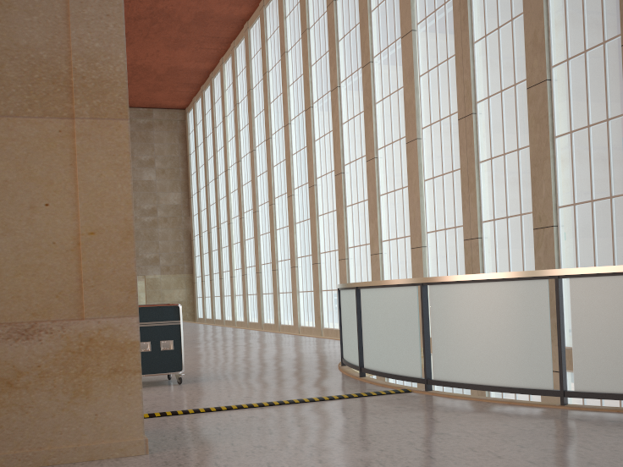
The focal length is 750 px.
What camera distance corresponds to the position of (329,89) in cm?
3224

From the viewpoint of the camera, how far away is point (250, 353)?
68.8 feet

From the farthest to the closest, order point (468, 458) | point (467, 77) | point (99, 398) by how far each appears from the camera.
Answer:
point (467, 77) → point (99, 398) → point (468, 458)

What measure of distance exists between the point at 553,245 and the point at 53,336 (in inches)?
529

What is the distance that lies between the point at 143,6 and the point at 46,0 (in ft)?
115

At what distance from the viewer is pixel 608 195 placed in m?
16.5

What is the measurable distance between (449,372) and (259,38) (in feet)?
112

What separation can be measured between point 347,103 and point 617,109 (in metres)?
15.2

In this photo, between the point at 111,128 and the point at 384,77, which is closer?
the point at 111,128

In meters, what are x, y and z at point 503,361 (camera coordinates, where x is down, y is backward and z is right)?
(1.75, -10.12, 2.62)

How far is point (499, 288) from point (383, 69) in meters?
18.2

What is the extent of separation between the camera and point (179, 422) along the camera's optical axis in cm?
963

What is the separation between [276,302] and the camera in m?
39.8

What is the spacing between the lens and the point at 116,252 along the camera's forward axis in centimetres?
782

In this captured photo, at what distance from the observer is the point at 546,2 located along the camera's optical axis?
18439mm

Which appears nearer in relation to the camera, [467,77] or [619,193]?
[619,193]

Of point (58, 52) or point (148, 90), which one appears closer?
point (58, 52)

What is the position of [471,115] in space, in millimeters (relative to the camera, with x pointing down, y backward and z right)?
(-3299, -21424, 4512)

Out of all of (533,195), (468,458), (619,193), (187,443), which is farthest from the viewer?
(533,195)

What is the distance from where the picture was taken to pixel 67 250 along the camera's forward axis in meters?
7.69

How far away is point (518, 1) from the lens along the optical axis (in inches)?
772

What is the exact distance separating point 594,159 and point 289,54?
22.8m

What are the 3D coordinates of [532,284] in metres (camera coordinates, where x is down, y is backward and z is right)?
(0.68, -9.83, 2.90)
